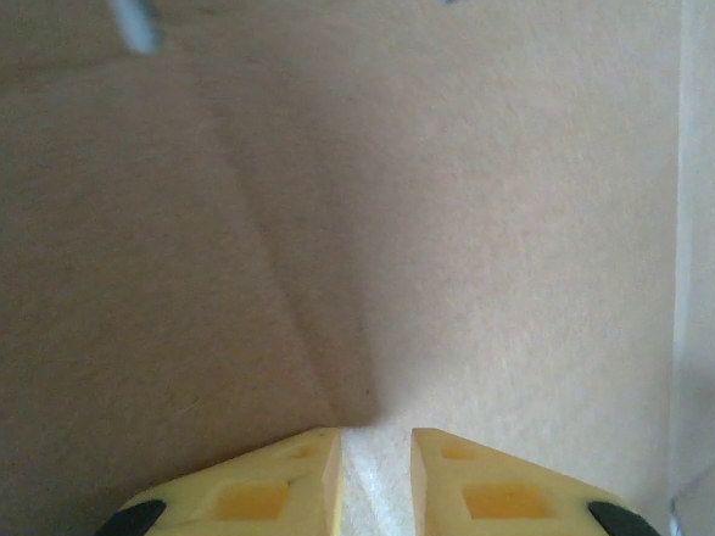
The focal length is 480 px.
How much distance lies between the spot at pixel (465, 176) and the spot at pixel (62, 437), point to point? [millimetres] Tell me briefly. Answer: Best guess: 88 millimeters.
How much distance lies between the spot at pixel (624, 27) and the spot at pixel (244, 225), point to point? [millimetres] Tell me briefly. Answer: Best guess: 126 millimeters.
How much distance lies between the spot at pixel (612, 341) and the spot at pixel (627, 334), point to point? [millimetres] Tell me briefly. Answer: Best guess: 14 millimeters.
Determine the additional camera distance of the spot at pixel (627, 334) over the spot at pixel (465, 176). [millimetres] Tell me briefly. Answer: 74 millimeters.
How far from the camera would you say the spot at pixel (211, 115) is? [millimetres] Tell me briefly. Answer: Approximately 70 millimeters.
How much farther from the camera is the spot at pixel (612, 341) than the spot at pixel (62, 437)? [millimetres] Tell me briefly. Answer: 106 millimeters, approximately.
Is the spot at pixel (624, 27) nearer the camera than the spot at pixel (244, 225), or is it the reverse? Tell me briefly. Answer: It looks like the spot at pixel (244, 225) is nearer.
